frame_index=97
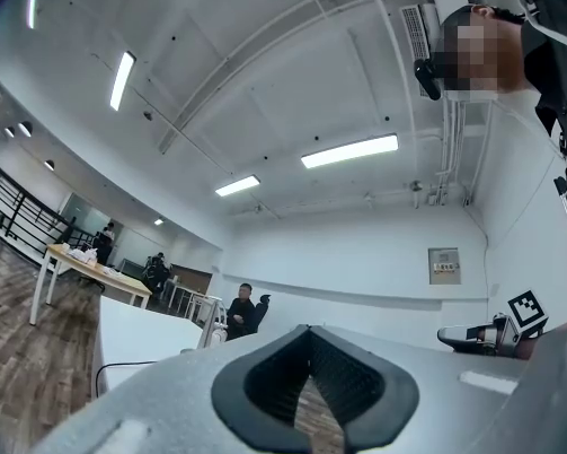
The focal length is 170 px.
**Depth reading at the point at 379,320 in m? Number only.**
2.02

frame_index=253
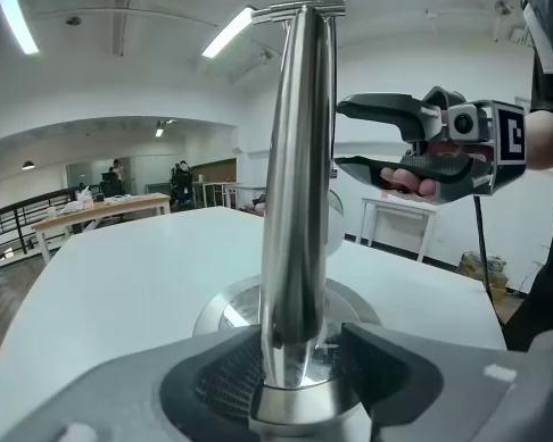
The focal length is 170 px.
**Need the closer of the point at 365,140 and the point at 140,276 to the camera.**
point at 140,276

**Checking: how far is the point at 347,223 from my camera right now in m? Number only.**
2.56

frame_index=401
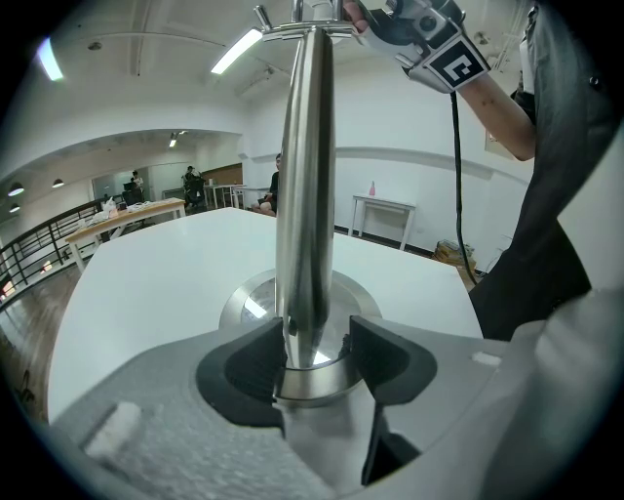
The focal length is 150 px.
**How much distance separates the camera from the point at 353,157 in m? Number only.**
2.18

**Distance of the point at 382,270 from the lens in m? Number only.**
0.25

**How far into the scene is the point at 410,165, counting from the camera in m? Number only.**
1.75

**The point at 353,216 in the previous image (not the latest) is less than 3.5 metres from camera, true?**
yes

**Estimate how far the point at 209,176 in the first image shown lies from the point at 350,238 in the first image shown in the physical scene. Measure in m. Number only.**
3.57

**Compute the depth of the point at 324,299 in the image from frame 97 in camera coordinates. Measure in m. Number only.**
2.69

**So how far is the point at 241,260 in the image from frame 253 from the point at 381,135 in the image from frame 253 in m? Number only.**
2.45

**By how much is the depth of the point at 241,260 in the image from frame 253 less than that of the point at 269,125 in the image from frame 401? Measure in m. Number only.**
2.43

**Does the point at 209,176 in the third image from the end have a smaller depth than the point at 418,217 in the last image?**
no

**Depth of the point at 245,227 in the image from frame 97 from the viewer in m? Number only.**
4.95

